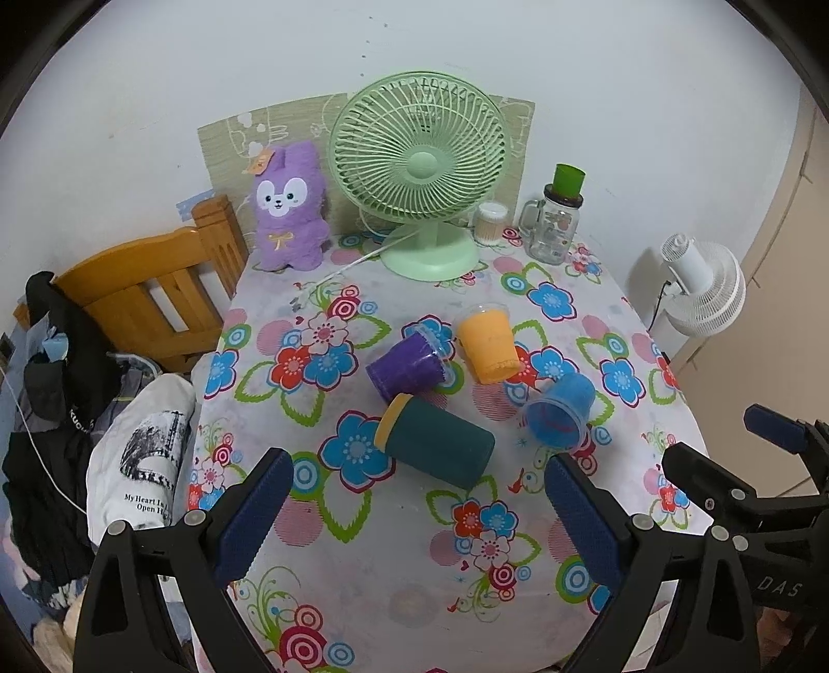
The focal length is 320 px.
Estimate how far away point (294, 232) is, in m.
0.466
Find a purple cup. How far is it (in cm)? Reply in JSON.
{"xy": [407, 365], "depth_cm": 33.9}
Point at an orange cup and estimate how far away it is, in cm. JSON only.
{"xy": [490, 345], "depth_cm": 36.1}
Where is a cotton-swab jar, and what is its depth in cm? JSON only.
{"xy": [491, 223], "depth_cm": 53.9}
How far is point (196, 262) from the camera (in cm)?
51.4
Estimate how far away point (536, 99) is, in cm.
40.3
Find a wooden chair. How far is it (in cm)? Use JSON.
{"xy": [151, 295], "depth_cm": 57.3}
